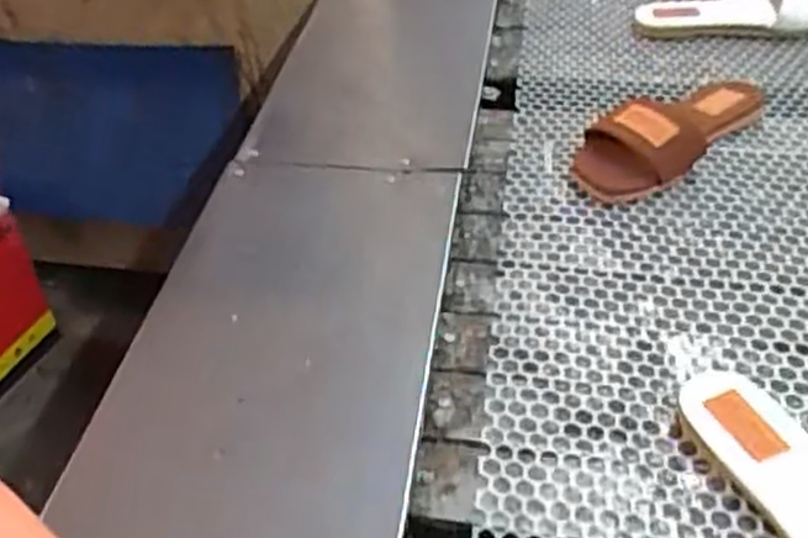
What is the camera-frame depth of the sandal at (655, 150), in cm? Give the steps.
Edges: (579, 189), (755, 84)
Actual size across the line of sight ≈ 20.5 cm
Size in the image = √((755 - 579)² + (189 - 84)²) = 205 px
Focal length ≈ 870 px
Distance from the camera = focal length · actual size / size in the image = 870 · 20.5 / 205 = 87.0 cm
